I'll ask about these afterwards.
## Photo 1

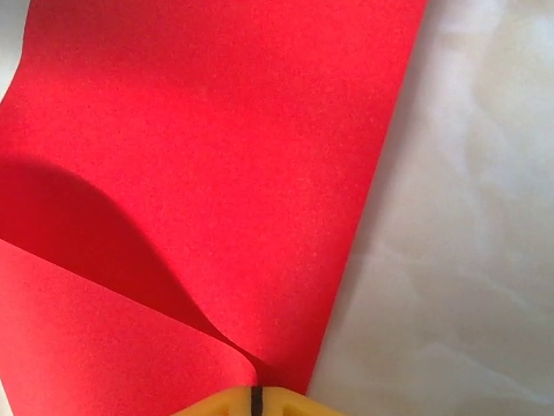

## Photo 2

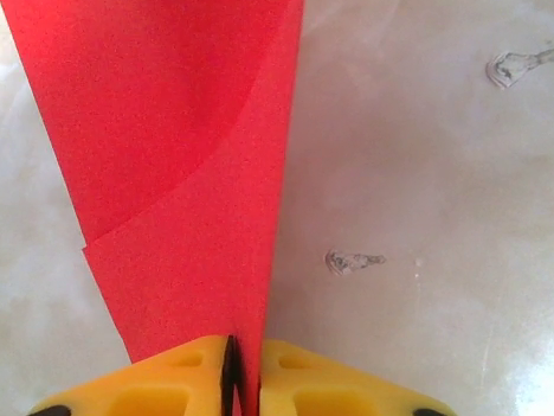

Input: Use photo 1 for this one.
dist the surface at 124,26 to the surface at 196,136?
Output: ~3.2 cm
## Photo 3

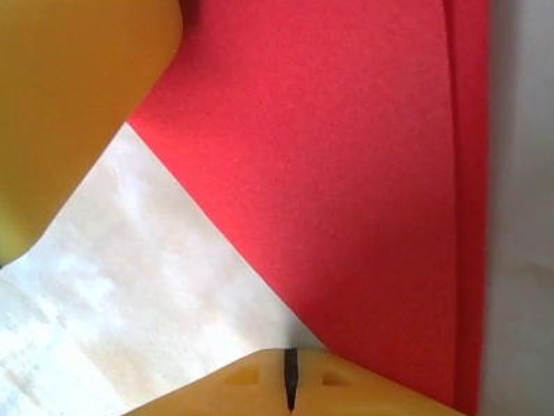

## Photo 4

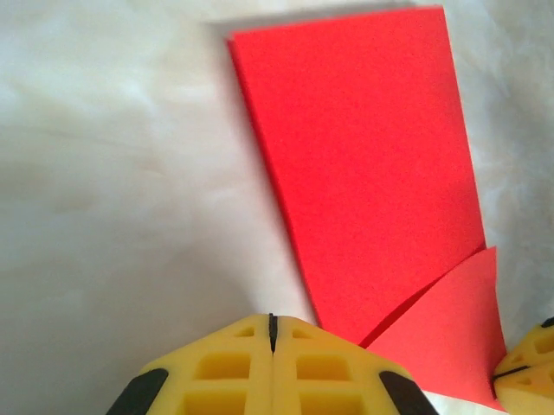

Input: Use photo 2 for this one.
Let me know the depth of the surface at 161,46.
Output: 11.3 cm, roughly.
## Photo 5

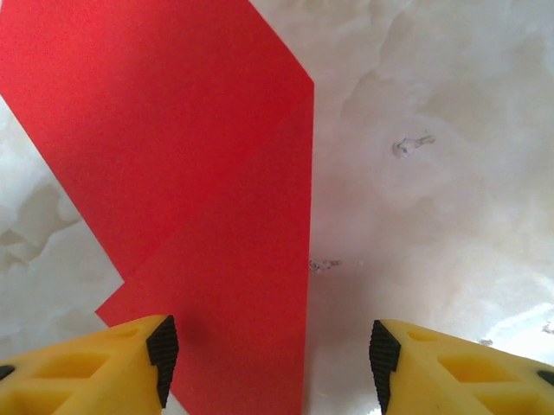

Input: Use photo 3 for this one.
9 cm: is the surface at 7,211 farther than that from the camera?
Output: Nope.
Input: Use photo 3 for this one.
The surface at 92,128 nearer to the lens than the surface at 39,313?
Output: Yep.
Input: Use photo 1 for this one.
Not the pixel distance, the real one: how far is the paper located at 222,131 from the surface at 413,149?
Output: About 3.8 cm, straight-line.
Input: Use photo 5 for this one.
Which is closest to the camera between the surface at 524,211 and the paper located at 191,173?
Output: The surface at 524,211.
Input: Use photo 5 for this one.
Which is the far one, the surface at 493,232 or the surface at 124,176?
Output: The surface at 124,176, I'd say.
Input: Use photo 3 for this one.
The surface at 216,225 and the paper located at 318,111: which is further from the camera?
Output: That's the surface at 216,225.
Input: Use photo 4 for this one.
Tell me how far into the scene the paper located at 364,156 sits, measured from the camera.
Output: The camera is 12.0 cm from the paper located at 364,156.
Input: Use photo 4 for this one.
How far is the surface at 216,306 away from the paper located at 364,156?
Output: It's about 7.1 cm.
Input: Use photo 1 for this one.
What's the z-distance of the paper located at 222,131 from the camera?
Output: About 9.6 cm.
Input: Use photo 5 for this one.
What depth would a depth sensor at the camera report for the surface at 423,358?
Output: Roughly 6.8 cm from the viewpoint.
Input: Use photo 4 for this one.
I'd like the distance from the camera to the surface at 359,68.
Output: Its depth is about 11.9 cm.
